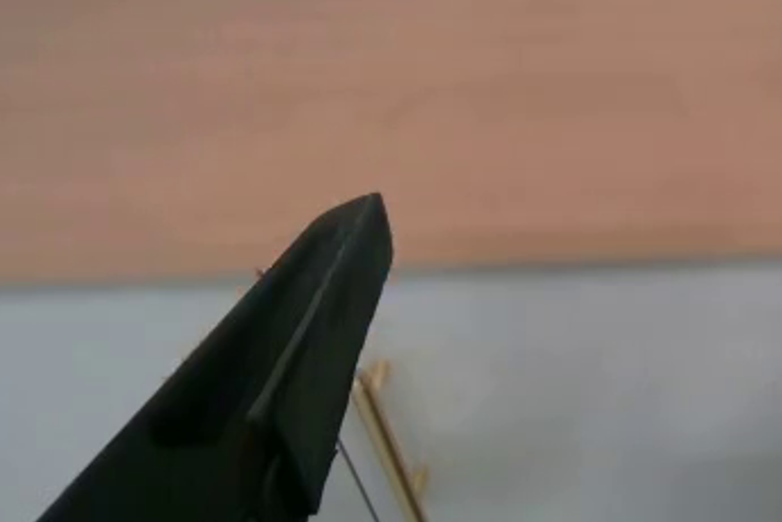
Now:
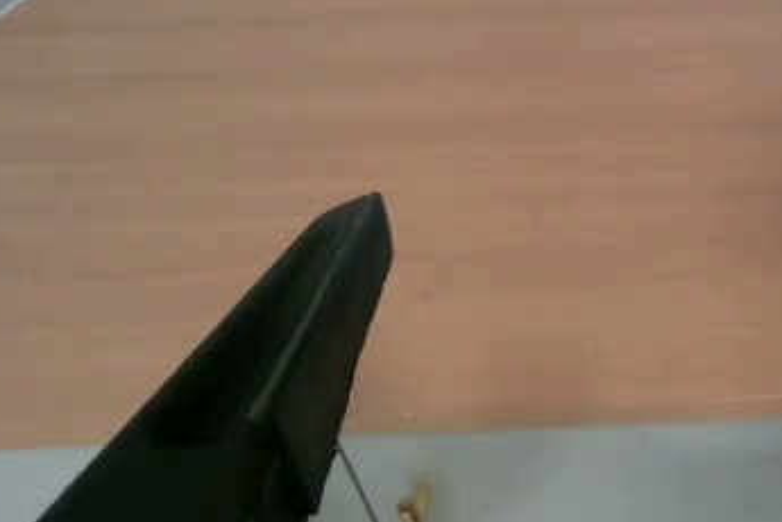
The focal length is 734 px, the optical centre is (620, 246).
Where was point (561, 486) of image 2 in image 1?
[546, 355]
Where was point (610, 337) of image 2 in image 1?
[606, 159]
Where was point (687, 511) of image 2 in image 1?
[701, 398]
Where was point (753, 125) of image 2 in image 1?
out of view
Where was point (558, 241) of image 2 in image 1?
[545, 73]
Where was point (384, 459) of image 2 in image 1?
hidden
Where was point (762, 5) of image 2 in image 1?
out of view
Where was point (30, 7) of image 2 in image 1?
out of view
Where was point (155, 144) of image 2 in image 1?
out of view
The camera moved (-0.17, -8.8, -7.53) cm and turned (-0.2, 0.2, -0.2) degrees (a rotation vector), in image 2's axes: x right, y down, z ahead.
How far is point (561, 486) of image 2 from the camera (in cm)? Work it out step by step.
Match in image 1: (546, 355)
Lens distortion: small
With the camera's turn undone = (546, 355) rotated by (0.2, -0.2, 0.2) degrees = (543, 352)
Shift in y = 352 - 486 = -134 px
Pixels from centre = 352 - 246 = 106 px
Depth = (focal length * move down - pixels from centre * move ahead) / shift = (734 * (-8.8) - 106 * (-7.53)) / (-134) = (-6459.2 - (-798.18)) / (-134) = -5661.02 / (-134) = 42.2 cm
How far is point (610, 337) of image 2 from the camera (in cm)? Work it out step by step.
Match in image 1: (606, 159)
Lens distortion: small
With the camera's turn undone = (606, 159) rotated by (0.2, -0.2, 0.2) degrees = (604, 156)
Shift in y = 156 - 337 = -181 px
Pixels from centre = 156 - 246 = -90 px
Depth = (focal length * move down - pixels from centre * move ahead) / shift = (734 * (-8.8) - (-90) * (-7.53)) / (-181) = (-6459.2 - 677.7) / (-181) = -7136.9 / (-181) = 39.4 cm
